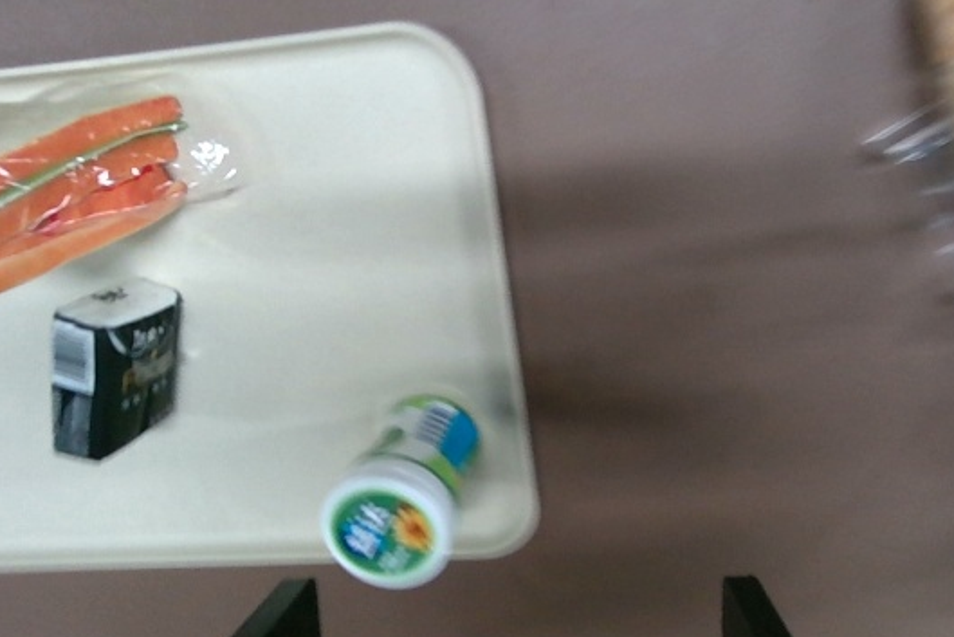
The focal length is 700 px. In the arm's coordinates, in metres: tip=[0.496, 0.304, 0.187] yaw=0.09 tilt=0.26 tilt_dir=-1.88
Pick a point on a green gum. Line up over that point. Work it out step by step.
Green gum: pixel (394, 515)
Spot straight below the gripper: (592, 311)
Offset right in the image ≈ -0.072 m
Offset up in the image ≈ -0.054 m
Image right, in the arm's axes = (cos(yaw), sin(yaw)) = (cos(0.09), sin(0.09)) = (0.996, 0.090)
Image up, in the arm's axes = (-sin(yaw), cos(yaw)) = (-0.090, 0.996)
Move = offset right × image right + offset up × image up = -0.072 × (0.996, 0.090) + (-0.054) × (-0.090, 0.996) = (-0.067, -0.060) m
Goal = tip + move = (0.496, 0.304) + (-0.067, -0.060) = (0.429, 0.244) m
Distance to move = √((-0.067)² + (-0.060)²) = 0.090 m
Already lined up (within 0.02 m)? 0.090 ≥ 0.02, so no
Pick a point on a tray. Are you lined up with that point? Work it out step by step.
Tray: pixel (309, 237)
Spot straight below the gripper: (592, 311)
Offset right in the image ≈ -0.133 m
Offset up in the image ≈ 0.038 m
Image right, in the arm's axes = (cos(yaw), sin(yaw)) = (cos(0.09), sin(0.09)) = (0.996, 0.090)
Image up, in the arm's axes = (-sin(yaw), cos(yaw)) = (-0.090, 0.996)
Move = offset right × image right + offset up × image up = -0.133 × (0.996, 0.090) + 0.038 × (-0.090, 0.996) = (-0.136, 0.026) m
Goal = tip + move = (0.496, 0.304) + (-0.136, 0.026) = (0.360, 0.330) m
Distance to move = √((-0.136)² + 0.026²) = 0.138 m
Lined up (within 0.02 m)? 0.138 ≥ 0.02, so no
